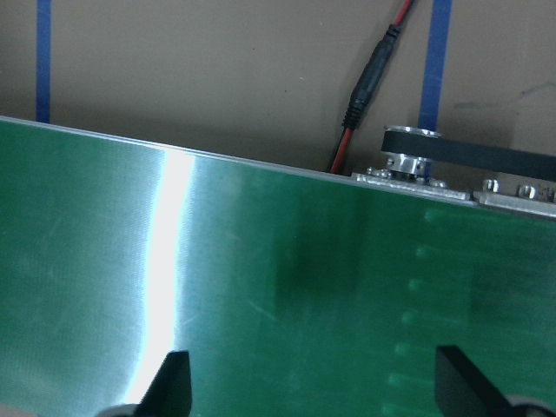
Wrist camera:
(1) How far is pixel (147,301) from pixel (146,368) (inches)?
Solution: 1.4 in
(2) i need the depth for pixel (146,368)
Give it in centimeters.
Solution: 19.8 cm
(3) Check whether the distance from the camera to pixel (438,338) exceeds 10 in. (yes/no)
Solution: no
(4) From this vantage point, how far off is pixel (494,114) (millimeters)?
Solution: 222 mm
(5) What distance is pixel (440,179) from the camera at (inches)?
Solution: 9.0 in
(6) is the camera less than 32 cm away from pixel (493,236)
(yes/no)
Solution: yes
